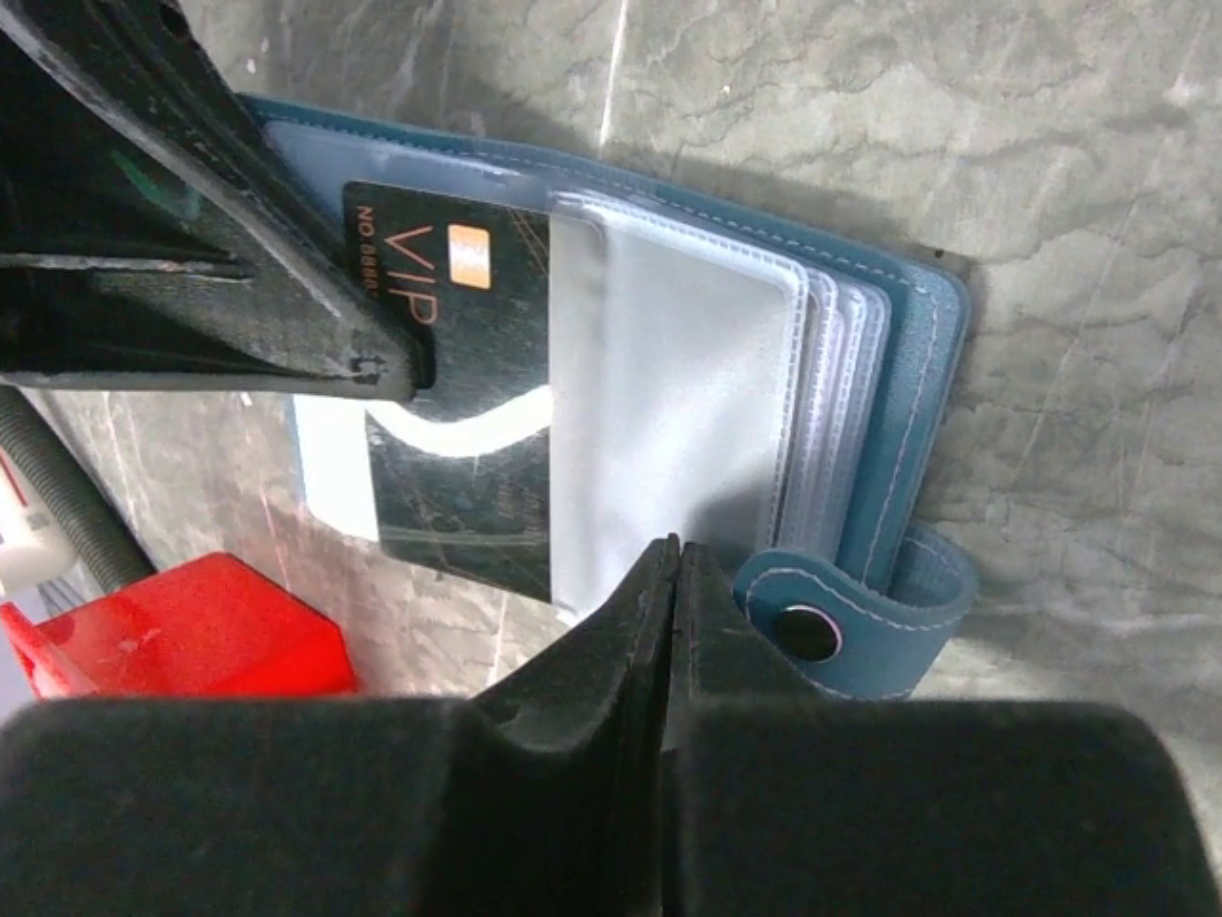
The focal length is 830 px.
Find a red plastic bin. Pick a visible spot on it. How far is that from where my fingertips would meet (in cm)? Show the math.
Where the fingertips would meet: pixel (679, 559), depth: about 14.9 cm
Red plastic bin: pixel (199, 635), depth: about 30.1 cm
Ahead = object depth - fingertip depth = 30.1 - 14.9 = 15.2 cm
Right of the fingertips: about -18.2 cm
Down from the fingertips: about 4.8 cm
Total distance = sqrt(ahead^2 + right^2 + down^2) = sqrt(15.2^2 + (-18.2)^2 + 4.8^2) = 24.2 cm
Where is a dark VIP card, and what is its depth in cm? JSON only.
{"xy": [445, 253], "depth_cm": 15.5}
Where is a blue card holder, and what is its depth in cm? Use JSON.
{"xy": [862, 610], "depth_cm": 11.7}
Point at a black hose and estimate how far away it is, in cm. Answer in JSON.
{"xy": [104, 543], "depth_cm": 45.2}
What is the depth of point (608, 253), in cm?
13.9
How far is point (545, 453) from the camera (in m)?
0.165
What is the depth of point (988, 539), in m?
0.129
